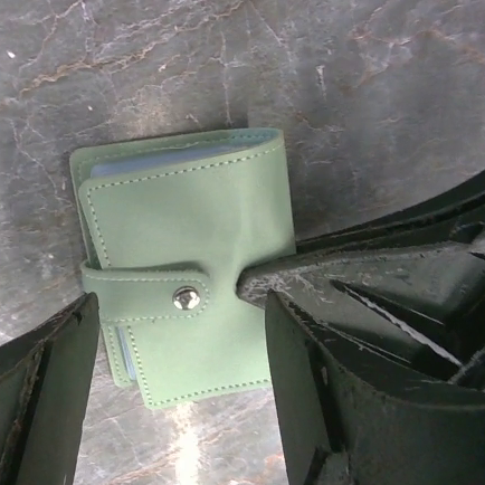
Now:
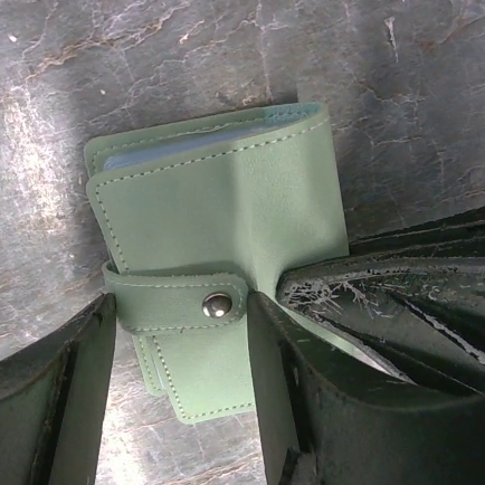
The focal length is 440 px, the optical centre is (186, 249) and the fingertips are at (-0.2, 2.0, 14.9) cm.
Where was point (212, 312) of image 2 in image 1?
[182, 304]
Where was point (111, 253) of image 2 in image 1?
[94, 251]
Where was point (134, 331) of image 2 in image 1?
[111, 322]
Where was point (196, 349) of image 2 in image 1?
[165, 338]
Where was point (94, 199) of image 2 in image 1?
[85, 202]
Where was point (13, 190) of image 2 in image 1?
[0, 193]
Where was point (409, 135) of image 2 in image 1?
[333, 158]
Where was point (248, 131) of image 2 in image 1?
[219, 149]
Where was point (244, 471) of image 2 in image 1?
[195, 455]
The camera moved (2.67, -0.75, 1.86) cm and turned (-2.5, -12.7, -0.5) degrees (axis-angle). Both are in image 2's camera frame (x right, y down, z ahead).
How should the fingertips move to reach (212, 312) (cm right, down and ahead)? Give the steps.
Same point in image 1: (182, 304)
Lens distortion: small
With the camera's turn undone = (182, 304) rotated by (2.5, 12.7, 0.5) degrees = (280, 286)
Disparity in x = 280 - 212 = 68 px
Pixels from centre = 280 - 186 = 94 px
Depth = (focal length * move right - pixels from centre * move ahead) / disparity = (440 * 2.67 - 94 * 1.86) / 68 = (1174.8 - 174.84) / 68 = 999.96 / 68 = 14.7 cm
Right of the camera = (x - centre x) * depth / focal length = (212 - 186) * 14.7 / 440 = 0.9 cm
Down from the camera = (y - centre y) * depth / focal length = (312 - 249) * 14.7 / 440 = 2.1 cm
From the fingertips = (right, down, depth) - fingertips = (0.9, 2.1, 14.7) - (-0.2, 2.0, 14.9) = (1.1, 0.1, -0.2) cm
Between the fingers? yes
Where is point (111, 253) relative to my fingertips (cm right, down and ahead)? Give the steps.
Same point in image 1: (94, 251)
Lens distortion: small
With the camera's turn undone = (94, 251) rotated by (2.5, 12.7, 0.5) degrees = (193, 232)
Disparity in x = 193 - 111 = 82 px
Pixels from centre = 193 - 186 = 7 px
Depth = (focal length * move right - pixels from centre * move ahead) / disparity = (440 * 2.67 - 7 * 1.86) / 82 = (1174.8 - 13.02) / 82 = 1161.78 / 82 = 14.2 cm
Right of the camera = (x - centre x) * depth / focal length = (111 - 186) * 14.2 / 440 = -2.4 cm
Down from the camera = (y - centre y) * depth / focal length = (253 - 249) * 14.2 / 440 = 0.1 cm
From the fingertips = (right, down, depth) - fingertips = (-2.4, 0.1, 14.2) - (-0.2, 2.0, 14.9) = (-2.2, -1.9, -0.7) cm
Between the fingers? no
